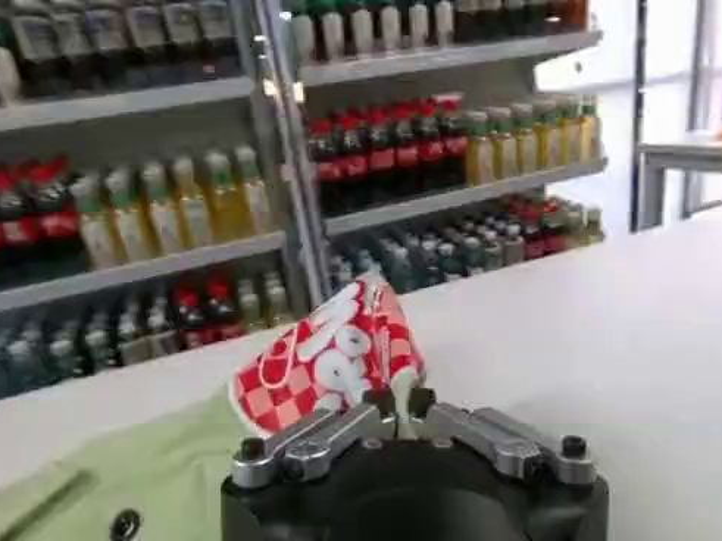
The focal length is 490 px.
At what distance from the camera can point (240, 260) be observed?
4.514ft

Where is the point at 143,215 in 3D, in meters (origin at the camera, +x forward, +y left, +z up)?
(1.122, 0.500, 0.126)

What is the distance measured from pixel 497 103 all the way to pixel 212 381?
1.550m

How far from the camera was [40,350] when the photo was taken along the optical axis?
1113 millimetres

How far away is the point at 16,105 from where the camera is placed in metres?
0.999

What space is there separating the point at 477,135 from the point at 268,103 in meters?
0.579

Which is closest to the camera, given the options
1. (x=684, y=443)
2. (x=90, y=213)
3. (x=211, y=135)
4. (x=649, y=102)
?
(x=684, y=443)

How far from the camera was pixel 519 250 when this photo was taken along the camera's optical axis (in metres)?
1.416

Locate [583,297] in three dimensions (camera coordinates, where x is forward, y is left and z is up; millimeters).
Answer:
(477, -221, -27)

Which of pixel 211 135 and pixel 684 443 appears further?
pixel 211 135

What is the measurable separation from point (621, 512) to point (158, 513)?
0.255m

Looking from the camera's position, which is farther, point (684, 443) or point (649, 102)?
point (649, 102)

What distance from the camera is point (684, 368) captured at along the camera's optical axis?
34.5 cm

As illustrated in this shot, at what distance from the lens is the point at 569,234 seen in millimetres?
1479

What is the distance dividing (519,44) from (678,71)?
1.424 metres

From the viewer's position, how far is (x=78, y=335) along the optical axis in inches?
46.35

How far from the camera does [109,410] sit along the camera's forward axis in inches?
15.86

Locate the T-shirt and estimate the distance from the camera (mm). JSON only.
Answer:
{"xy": [119, 478], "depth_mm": 318}
